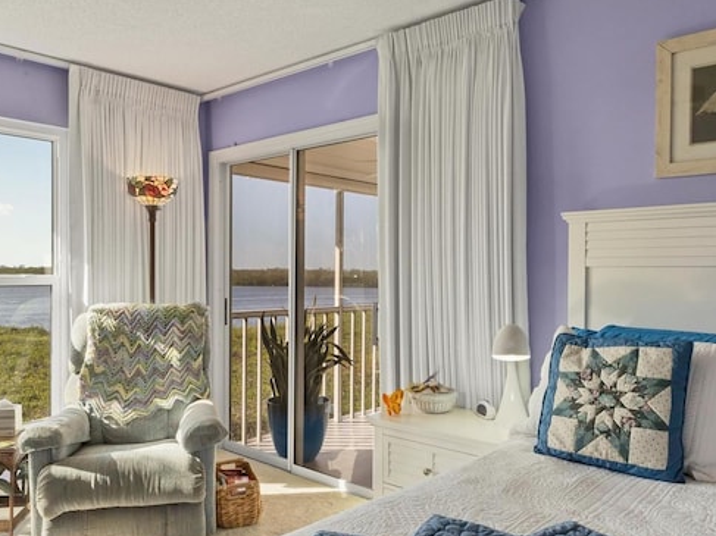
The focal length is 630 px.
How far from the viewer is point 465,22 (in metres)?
2.93

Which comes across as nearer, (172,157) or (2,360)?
(2,360)

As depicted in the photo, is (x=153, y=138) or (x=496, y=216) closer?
(x=496, y=216)

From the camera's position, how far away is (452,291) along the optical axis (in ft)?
9.78

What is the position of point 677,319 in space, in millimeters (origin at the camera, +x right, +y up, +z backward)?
(1176, -191, -2343)

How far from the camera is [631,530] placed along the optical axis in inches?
55.7

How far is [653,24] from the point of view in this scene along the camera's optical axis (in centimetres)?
246

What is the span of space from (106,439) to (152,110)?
215cm

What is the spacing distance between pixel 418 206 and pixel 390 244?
0.79ft

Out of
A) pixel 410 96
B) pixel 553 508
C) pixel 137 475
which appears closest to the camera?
pixel 553 508

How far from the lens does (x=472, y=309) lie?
9.54ft

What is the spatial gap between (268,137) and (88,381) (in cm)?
184

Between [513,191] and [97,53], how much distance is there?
244 cm

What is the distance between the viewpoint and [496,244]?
2.82 m

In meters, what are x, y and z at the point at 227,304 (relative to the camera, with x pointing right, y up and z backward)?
(-0.92, -0.26, -4.40)

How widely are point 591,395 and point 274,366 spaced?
2.40m

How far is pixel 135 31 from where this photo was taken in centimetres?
319

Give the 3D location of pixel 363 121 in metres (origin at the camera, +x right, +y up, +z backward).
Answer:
(0.03, 0.80, -3.42)

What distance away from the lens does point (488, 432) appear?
2.52 meters

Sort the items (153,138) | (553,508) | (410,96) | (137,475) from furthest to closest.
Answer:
(153,138) > (410,96) > (137,475) > (553,508)

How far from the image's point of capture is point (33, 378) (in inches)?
145

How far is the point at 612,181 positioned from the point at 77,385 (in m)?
2.73

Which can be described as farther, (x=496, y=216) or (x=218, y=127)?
(x=218, y=127)
